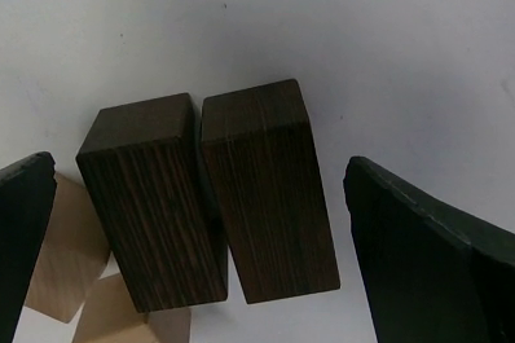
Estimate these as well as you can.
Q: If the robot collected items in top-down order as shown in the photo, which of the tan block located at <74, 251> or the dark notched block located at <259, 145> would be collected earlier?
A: the dark notched block
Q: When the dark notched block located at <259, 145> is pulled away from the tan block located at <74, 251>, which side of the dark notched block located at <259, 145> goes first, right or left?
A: right
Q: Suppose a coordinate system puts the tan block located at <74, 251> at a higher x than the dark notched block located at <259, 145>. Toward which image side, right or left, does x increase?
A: left
